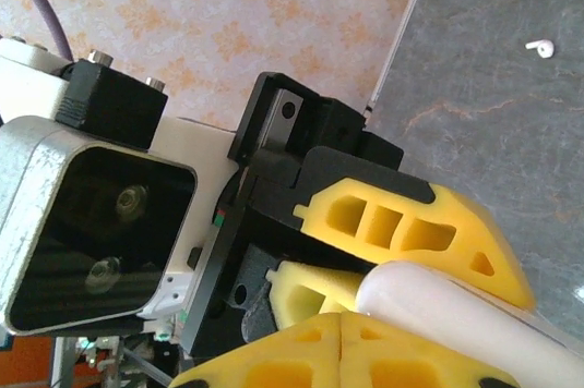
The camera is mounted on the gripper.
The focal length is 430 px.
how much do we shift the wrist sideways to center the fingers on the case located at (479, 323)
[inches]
Right: 1.0 inches.
